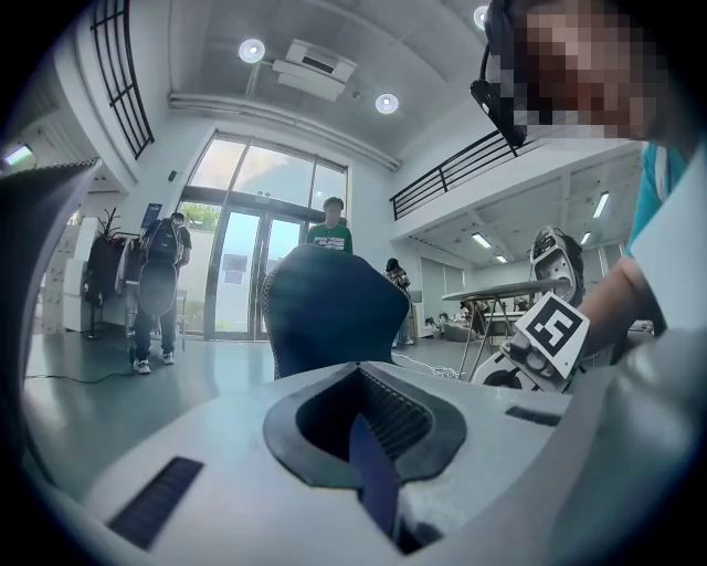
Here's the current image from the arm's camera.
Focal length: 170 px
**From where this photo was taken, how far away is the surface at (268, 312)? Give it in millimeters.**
Roughly 315mm from the viewpoint.

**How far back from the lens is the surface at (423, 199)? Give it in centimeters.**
Looks like 347.6cm.

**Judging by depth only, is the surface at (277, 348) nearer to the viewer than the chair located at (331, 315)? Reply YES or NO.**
YES.

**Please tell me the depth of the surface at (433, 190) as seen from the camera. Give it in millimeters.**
Close to 3251mm.

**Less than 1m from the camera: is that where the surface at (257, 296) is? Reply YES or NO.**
NO.

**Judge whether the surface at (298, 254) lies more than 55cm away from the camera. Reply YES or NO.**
NO.

